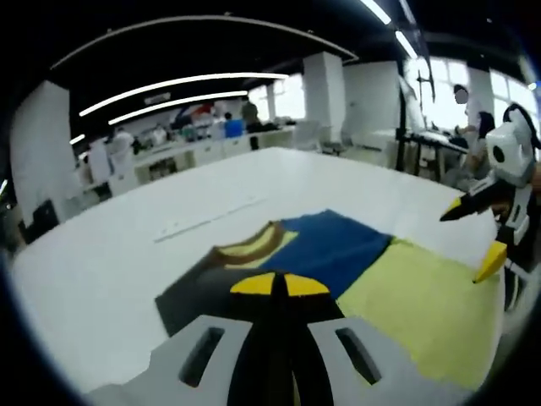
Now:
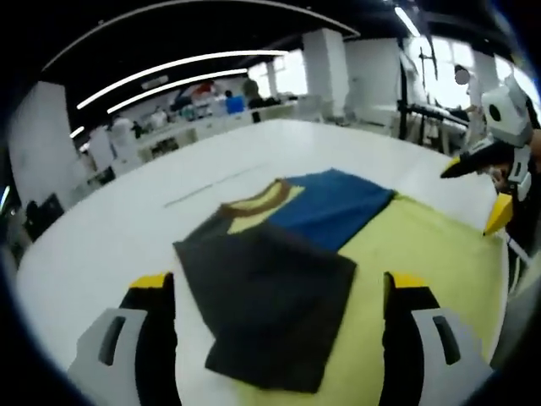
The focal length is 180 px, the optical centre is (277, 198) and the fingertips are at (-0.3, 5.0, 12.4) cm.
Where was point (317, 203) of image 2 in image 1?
[312, 249]
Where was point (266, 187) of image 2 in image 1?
[259, 230]
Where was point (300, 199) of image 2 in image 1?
[294, 245]
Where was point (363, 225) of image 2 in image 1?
[361, 273]
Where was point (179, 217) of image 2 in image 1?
[168, 257]
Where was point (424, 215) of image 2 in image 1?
[422, 260]
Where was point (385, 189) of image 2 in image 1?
[382, 233]
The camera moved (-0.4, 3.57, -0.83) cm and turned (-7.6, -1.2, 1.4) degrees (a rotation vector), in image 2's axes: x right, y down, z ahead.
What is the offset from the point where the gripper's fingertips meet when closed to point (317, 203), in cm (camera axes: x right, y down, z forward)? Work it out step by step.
In image 1: (312, 249)
Lens distortion: too large to triangulate
Estimated depth ≈ 26.8 cm
Right of the camera ≈ 6.1 cm
Down from the camera ≈ 0.8 cm
Offset = (right, down, depth) - fingertips = (6.1, 0.8, 26.8) - (-0.3, 5.0, 12.4) = (6.4, -4.2, 14.4) cm
If I closed now, would that point be between the fingertips? no
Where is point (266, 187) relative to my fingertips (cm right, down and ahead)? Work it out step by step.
In image 1: (259, 230)
Lens distortion: small
With the camera's turn undone = (259, 230) rotated by (7.6, 1.2, -1.4) degrees = (264, 206)
Shift in y = 206 - 187 = 19 px
Pixels from centre = 206 - 198 = 8 px
Depth = (focal length * move down - pixels from centre * move ahead) / shift = (180 * 3.57 - 8 * (-0.83)) / 19 = (642.6 - (-6.64)) / 19 = 649.24 / 19 = 34.2 cm
Right of the camera = (x - centre x) * depth / focal length = (266 - 277) * 34.2 / 180 = -2.1 cm
Down from the camera = (y - centre y) * depth / focal length = (187 - 198) * 34.2 / 180 = -2.1 cm
Offset = (right, down, depth) - fingertips = (-2.1, -2.1, 34.2) - (-0.3, 5.0, 12.4) = (-1.8, -7.1, 21.8) cm
If I closed now, would that point be between the fingertips? no
